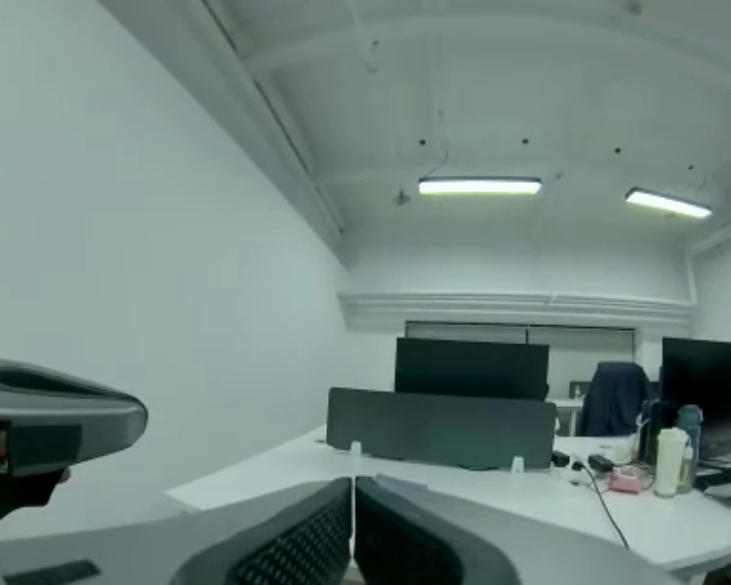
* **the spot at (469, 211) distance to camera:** 13 ft.
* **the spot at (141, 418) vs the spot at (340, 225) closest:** The spot at (141, 418).
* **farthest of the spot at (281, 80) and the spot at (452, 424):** The spot at (281, 80).
